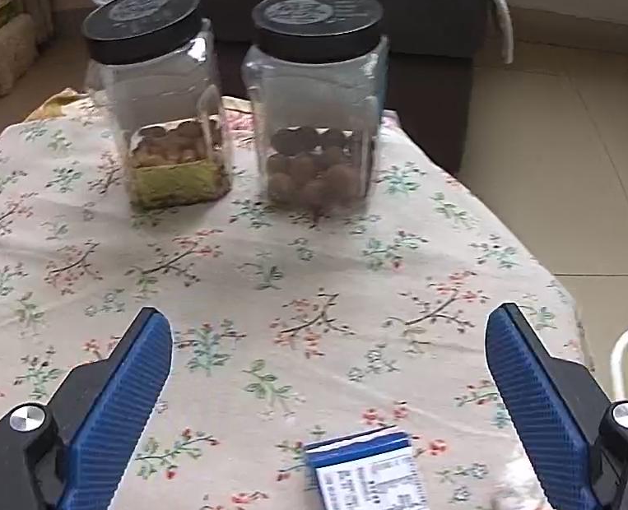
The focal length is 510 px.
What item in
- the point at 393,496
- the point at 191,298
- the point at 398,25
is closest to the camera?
the point at 393,496

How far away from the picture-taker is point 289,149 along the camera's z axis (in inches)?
14.54

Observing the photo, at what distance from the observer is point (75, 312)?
0.356 metres

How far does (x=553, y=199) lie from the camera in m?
0.772

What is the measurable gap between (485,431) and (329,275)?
0.157 metres

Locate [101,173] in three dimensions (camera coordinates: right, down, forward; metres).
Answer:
(-0.203, -0.073, 0.451)

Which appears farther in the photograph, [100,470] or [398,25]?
[398,25]

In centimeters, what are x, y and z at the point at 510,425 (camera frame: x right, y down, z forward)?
(11.9, 10.9, 28.6)

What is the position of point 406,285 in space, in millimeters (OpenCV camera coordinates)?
(66, 22, 363)

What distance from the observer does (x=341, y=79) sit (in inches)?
12.51

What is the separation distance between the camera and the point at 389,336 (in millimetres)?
336

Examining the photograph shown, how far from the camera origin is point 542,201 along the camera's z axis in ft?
2.527

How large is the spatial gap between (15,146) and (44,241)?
0.173 meters

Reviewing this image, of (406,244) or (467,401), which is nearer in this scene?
(467,401)

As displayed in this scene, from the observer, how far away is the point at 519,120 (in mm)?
913

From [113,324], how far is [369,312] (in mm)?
184

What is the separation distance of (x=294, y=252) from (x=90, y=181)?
216 millimetres

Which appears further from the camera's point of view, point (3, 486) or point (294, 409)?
point (294, 409)

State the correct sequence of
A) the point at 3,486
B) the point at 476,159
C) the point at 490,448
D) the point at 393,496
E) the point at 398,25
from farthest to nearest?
the point at 476,159, the point at 398,25, the point at 490,448, the point at 393,496, the point at 3,486

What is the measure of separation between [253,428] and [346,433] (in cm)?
5.6

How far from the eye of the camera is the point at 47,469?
69 millimetres

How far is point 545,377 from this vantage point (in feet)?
0.291

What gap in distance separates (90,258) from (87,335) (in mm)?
72
